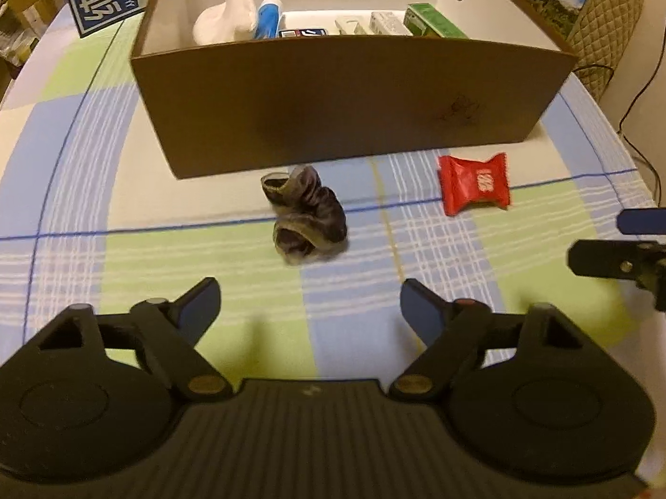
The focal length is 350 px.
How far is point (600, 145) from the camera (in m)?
0.332
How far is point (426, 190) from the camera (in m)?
0.279
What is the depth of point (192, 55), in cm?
17.4
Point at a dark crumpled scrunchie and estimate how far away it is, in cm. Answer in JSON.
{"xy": [306, 215], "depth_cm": 22.2}
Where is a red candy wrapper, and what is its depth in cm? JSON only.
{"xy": [473, 184], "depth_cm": 26.1}
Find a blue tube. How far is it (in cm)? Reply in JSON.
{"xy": [269, 18], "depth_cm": 34.1}
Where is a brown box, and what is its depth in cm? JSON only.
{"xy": [348, 106], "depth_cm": 23.4}
